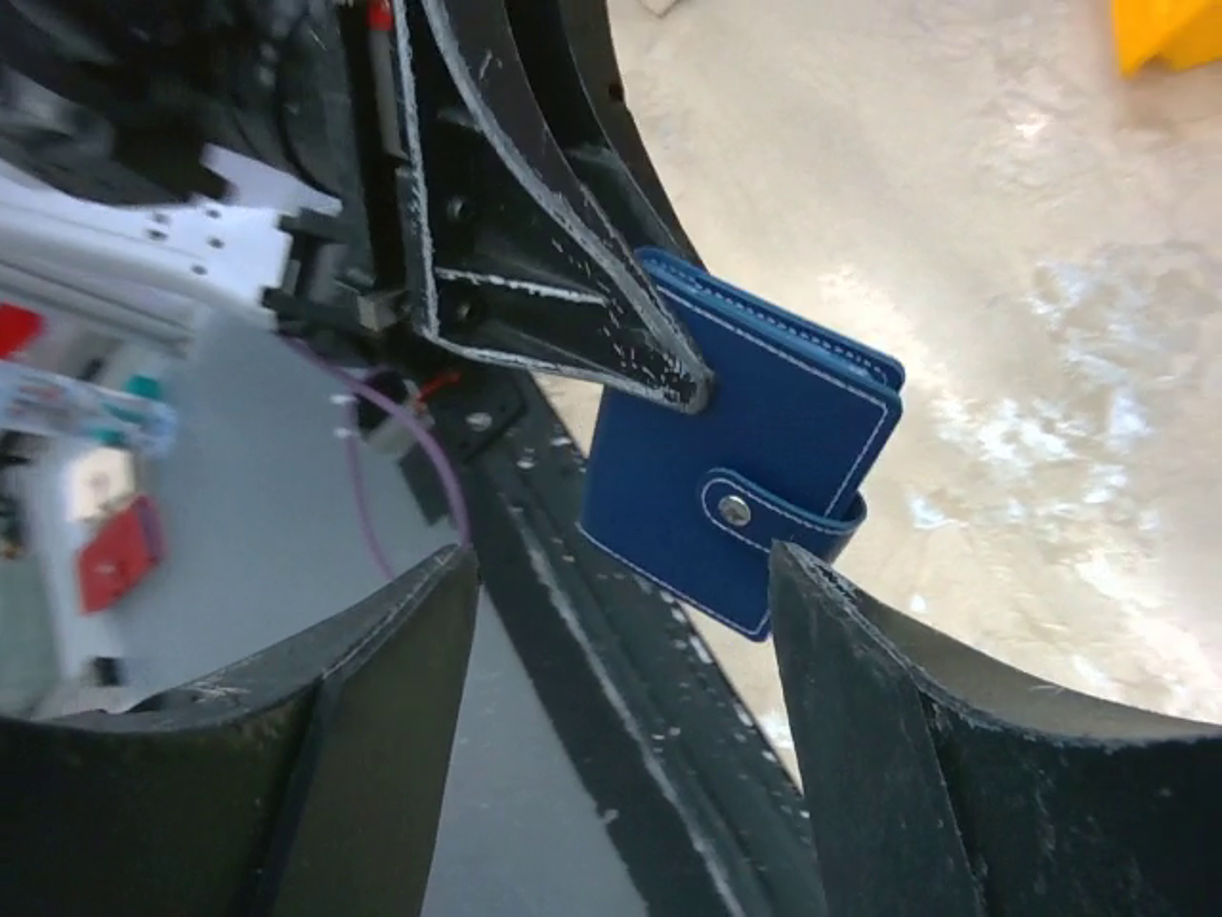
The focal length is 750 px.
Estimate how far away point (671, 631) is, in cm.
44.7
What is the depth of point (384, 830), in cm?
9.2
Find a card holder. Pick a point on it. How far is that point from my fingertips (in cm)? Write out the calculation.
Where the fingertips would meet: pixel (618, 560), depth ≈ 14.9 cm
Card holder: pixel (694, 497), depth ≈ 22.0 cm
Forward = object depth − fingertip depth = 22.0 − 14.9 = 7.1 cm
Right of the fingertips ≈ 2.1 cm
Down from the fingertips ≈ -1.0 cm
Straight-line distance = √(forward² + right² + down²) = √(7.1² + 2.1² + (-1.0)²) = 7.5 cm
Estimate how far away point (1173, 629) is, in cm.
32.9
